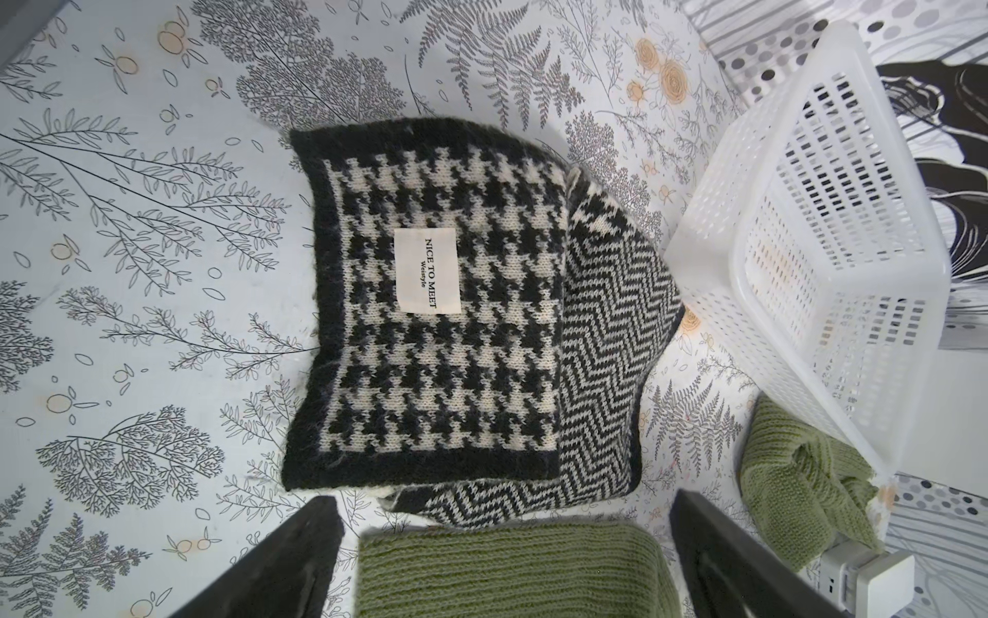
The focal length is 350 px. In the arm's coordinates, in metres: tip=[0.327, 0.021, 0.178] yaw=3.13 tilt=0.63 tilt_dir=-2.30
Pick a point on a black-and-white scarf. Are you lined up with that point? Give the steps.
Black-and-white scarf: at (455, 375)
Where the gripper would land if it went straight down: (411, 401)
Offset right in the image: about 0.027 m
Offset up in the image: about 0.012 m
Image right, in the arm's axes = (cos(yaw), sin(yaw)) = (cos(3.13), sin(3.13)) = (-1.000, 0.012)
Image up, in the arm's axes = (-sin(yaw), cos(yaw)) = (-0.012, -1.000)
Move = offset right * image right + offset up * image up = 0.027 * (-1.000, 0.012) + 0.012 * (-0.012, -1.000) = (-0.027, -0.012) m
Goal = tip + move = (0.327, 0.021) + (-0.027, -0.012) = (0.300, 0.009) m
Length of the move = sqrt((-0.027)^2 + (-0.012)^2) = 0.030 m
Lined up (within 0.02 m)? 0.030 >= 0.02, so no
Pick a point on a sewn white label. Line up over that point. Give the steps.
Sewn white label: at (428, 269)
Where the gripper would land if it went straight down: (411, 401)
Offset right in the image: about 0.012 m
Offset up in the image: about 0.073 m
Image right, in the arm's axes = (cos(yaw), sin(yaw)) = (cos(3.13), sin(3.13)) = (-1.000, 0.012)
Image up, in the arm's axes = (-sin(yaw), cos(yaw)) = (-0.012, -1.000)
Move = offset right * image right + offset up * image up = 0.012 * (-1.000, 0.012) + 0.073 * (-0.012, -1.000) = (-0.013, -0.073) m
Goal = tip + move = (0.327, 0.021) + (-0.013, -0.073) = (0.314, -0.052) m
Length of the move = sqrt((-0.013)^2 + (-0.073)^2) = 0.074 m
Lined up already (within 0.02 m)? 0.074 >= 0.02, so no
